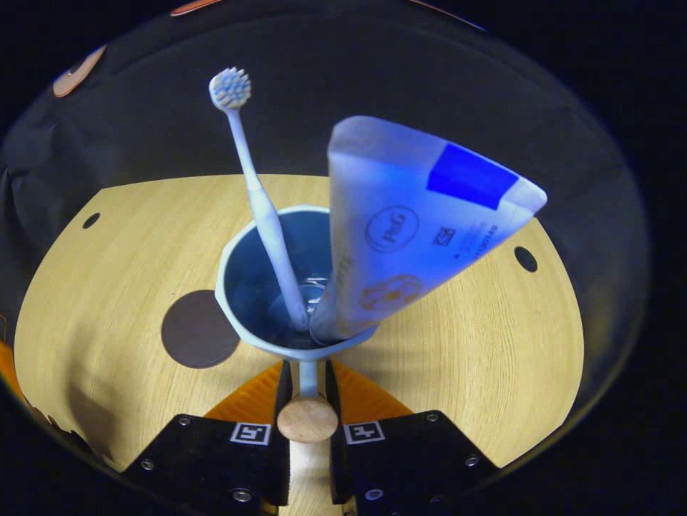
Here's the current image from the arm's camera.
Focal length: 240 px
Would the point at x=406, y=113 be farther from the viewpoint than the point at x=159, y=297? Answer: Yes
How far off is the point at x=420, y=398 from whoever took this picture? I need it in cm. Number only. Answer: 16.5
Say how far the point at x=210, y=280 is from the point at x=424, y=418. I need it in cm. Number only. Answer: 23.9
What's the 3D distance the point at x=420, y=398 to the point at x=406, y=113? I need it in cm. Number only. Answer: 38.1
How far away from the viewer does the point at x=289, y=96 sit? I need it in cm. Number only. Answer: 23.4
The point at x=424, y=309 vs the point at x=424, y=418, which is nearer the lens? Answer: point at x=424, y=418
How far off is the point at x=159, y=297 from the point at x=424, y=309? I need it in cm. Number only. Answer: 28.9
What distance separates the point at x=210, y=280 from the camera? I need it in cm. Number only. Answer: 21.7
